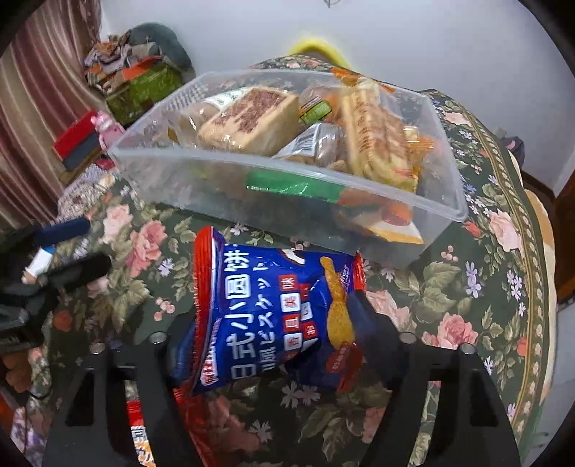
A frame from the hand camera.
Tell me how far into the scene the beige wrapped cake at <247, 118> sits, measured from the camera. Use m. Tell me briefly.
Roughly 0.12 meters.
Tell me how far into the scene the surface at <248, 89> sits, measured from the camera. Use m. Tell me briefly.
Roughly 0.14 meters.
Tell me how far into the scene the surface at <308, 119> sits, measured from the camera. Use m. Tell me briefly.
Roughly 0.17 meters.
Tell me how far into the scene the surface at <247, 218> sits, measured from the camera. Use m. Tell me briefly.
Roughly 0.16 meters.
